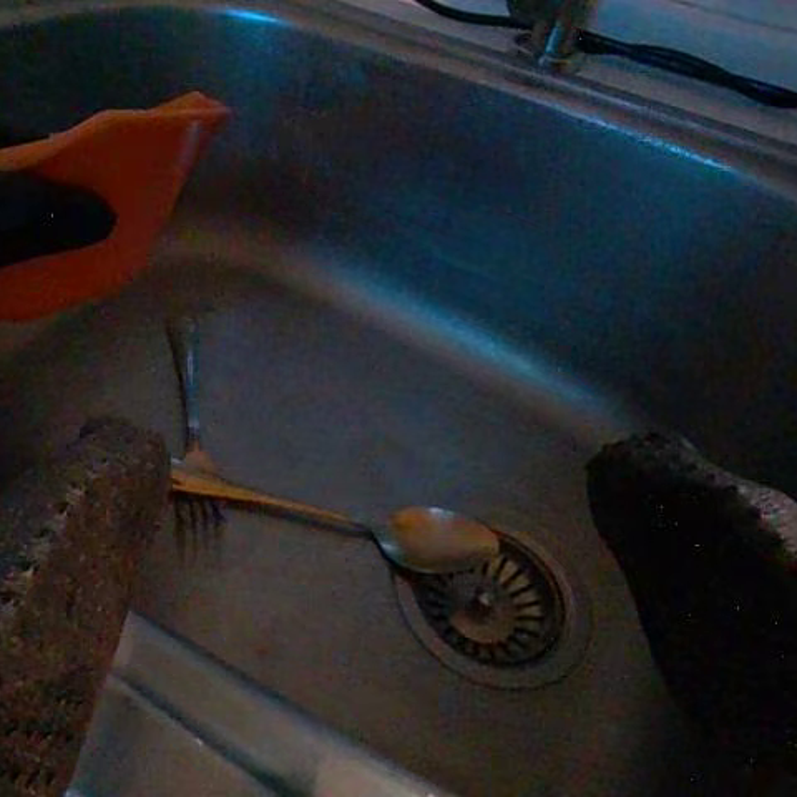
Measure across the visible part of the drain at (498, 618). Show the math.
Actual size: about 6.4 cm
Edge pixels: (477, 567), (527, 686)
Size in the image = sqrt((527 - 477)^2 + (686 - 567)^2) = 129 px
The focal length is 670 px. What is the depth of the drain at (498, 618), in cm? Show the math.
Distance = focal length * actual size / size in the image = 670 * 6.4 / 129 = 33.2 cm
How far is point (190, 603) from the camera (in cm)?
32.8
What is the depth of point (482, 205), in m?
0.400
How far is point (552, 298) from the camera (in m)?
0.405
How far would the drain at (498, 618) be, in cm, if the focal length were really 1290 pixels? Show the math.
Distance = focal length * actual size / size in the image = 1290 * 6.4 / 129 = 64.0 cm
